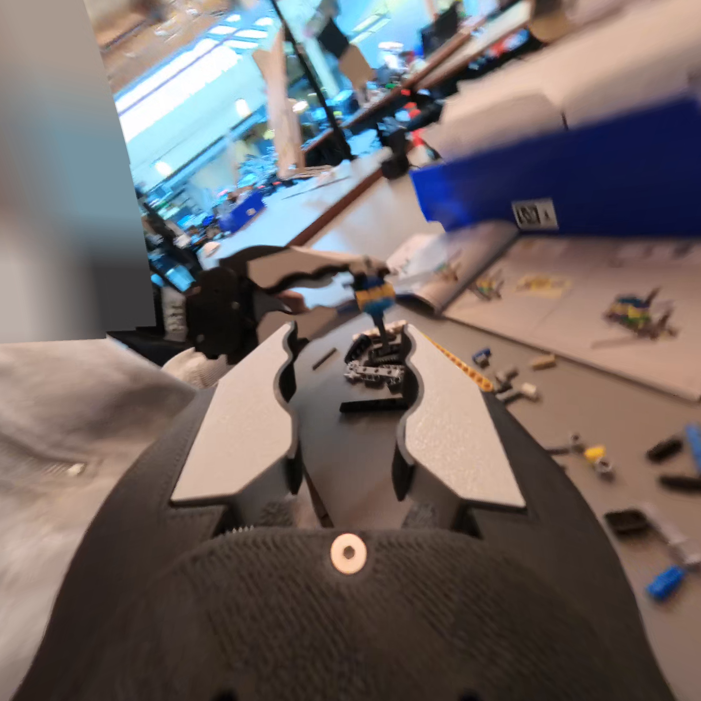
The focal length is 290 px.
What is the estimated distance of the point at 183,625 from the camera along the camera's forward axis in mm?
42

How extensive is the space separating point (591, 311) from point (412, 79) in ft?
8.345

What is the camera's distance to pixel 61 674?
0.134ft

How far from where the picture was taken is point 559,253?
0.895ft

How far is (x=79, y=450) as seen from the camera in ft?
0.635

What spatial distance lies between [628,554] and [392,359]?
20.0 centimetres

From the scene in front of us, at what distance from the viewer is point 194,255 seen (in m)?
2.536

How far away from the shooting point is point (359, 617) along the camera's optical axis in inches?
1.69

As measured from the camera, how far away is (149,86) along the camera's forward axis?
4.356m

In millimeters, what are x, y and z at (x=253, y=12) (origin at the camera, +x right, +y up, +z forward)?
(-1464, 5083, 4424)

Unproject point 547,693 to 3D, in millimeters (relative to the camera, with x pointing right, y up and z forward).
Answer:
(25, -43, 37)

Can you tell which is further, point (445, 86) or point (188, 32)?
point (188, 32)

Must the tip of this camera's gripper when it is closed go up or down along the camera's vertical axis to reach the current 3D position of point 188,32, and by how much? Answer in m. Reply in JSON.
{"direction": "up", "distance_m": 4.605}

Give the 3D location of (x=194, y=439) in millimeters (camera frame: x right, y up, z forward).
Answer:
(-40, -23, 75)

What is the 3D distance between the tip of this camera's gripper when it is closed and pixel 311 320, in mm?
73

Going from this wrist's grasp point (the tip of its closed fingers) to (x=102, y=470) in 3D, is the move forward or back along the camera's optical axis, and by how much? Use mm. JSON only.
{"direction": "forward", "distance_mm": 40}

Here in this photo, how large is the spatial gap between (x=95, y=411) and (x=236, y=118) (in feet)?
20.127

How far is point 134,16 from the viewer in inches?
159.41

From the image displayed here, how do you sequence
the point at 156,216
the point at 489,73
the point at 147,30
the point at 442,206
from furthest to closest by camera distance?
the point at 147,30 > the point at 489,73 > the point at 156,216 > the point at 442,206

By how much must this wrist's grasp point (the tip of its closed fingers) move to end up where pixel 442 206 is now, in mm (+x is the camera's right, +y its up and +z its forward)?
(116, 167, 218)

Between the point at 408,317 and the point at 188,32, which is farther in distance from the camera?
the point at 188,32

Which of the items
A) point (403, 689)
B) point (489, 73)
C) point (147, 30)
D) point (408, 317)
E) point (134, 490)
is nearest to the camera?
point (403, 689)

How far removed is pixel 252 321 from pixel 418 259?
0.824 ft

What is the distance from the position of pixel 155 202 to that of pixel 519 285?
6081mm

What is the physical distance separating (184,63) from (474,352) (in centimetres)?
644.5

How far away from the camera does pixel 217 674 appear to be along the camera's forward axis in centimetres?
3.8

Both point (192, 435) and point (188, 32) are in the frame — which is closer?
point (192, 435)
